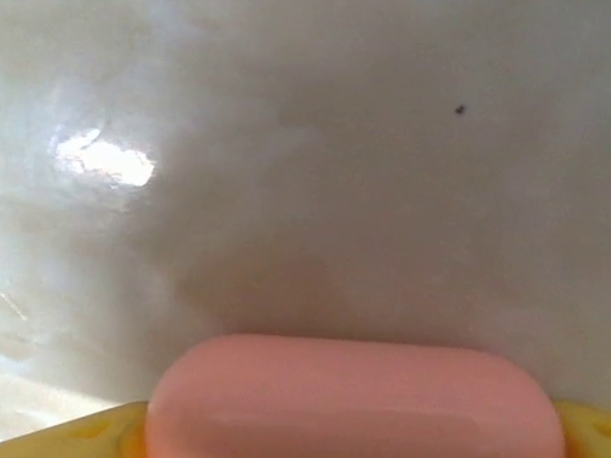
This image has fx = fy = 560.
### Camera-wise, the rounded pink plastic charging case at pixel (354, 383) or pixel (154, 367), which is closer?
rounded pink plastic charging case at pixel (354, 383)

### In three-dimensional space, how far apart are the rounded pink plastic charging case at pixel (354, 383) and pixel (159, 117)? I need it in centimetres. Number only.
4.4

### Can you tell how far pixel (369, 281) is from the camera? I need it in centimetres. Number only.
8.2

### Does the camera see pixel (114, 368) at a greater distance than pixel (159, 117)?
Yes.

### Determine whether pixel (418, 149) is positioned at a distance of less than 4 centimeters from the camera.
No.

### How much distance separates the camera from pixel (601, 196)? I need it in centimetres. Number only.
7.0

